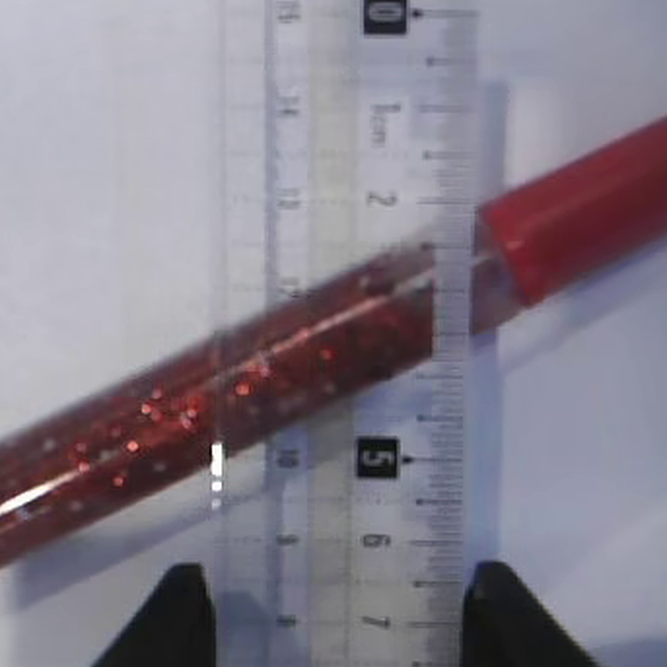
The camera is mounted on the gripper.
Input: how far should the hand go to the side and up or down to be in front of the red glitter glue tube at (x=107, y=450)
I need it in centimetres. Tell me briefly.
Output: It needs 2.8 centimetres to the left and 1.7 centimetres up.
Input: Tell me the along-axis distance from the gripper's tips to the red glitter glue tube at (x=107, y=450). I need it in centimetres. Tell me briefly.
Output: 0.7 centimetres along the approach axis.
